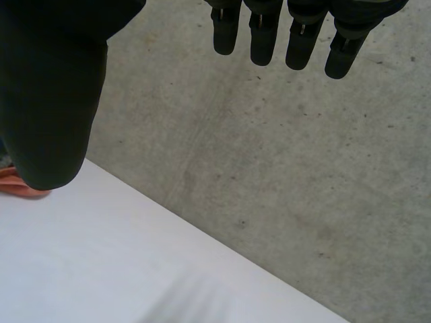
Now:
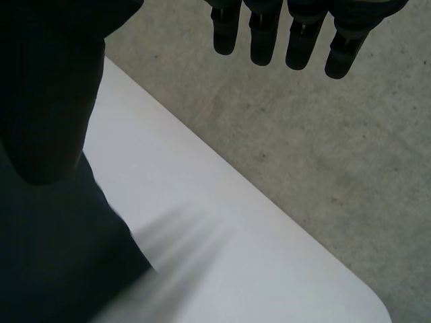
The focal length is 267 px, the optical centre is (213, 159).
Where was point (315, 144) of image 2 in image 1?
[290, 202]
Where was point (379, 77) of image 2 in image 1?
[331, 132]
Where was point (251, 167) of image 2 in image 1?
[233, 236]
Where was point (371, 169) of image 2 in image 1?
[347, 218]
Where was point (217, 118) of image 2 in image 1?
[191, 192]
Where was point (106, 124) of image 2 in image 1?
[77, 230]
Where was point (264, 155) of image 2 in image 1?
[243, 222]
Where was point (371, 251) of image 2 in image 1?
[370, 301]
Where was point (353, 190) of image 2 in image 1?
[336, 241]
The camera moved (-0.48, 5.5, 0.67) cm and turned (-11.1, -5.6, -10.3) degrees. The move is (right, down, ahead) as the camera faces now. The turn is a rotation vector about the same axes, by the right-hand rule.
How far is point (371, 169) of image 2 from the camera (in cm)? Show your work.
Match in image 1: (347, 218)
Lens distortion: small
Without the rotation = (347, 218) rotated by (11.1, 5.6, 10.3) degrees = (368, 193)
Shift in y = 193 - 169 = 24 px
Pixels from centre = 193 - 159 = 34 px
Depth = (focal length * move down - pixels from centre * move ahead) / shift = (267 * 5.5 - 34 * 0.67) / 24 = (1468.5 - 22.78) / 24 = 1445.72 / 24 = 60.2 cm
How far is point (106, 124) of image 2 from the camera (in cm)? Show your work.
Match in image 1: (77, 230)
Lens distortion: small
Without the rotation = (77, 230) rotated by (11.1, 5.6, 10.3) degrees = (106, 154)
Shift in y = 154 - 124 = 30 px
Pixels from centre = 154 - 159 = -5 px
Depth = (focal length * move down - pixels from centre * move ahead) / shift = (267 * 5.5 - (-5) * 0.67) / 30 = (1468.5 - (-3.35)) / 30 = 1471.85 / 30 = 49.1 cm
